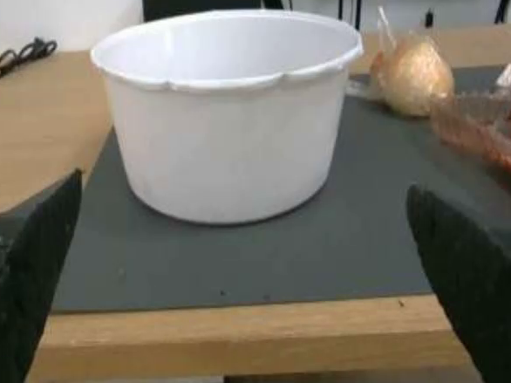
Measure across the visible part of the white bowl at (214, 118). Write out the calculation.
True size ~ 17.5 cm
Edge pixels: (116, 132), (342, 101)
Size in the image = sqrt((342 - 116)**2 + (132 - 101)**2) = 228 px
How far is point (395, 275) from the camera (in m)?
0.275
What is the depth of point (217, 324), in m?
0.256
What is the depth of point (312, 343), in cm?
24.8
